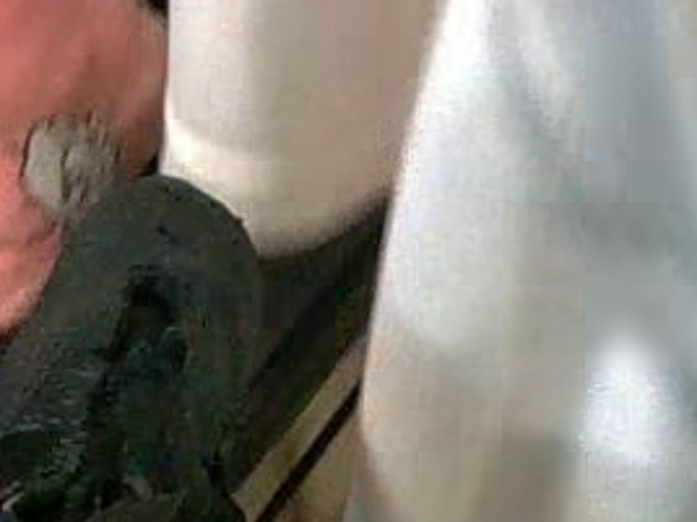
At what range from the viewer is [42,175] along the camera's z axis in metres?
0.68

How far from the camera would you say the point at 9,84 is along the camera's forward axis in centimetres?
65.4

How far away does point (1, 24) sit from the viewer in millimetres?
647

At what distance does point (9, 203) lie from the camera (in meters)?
0.67
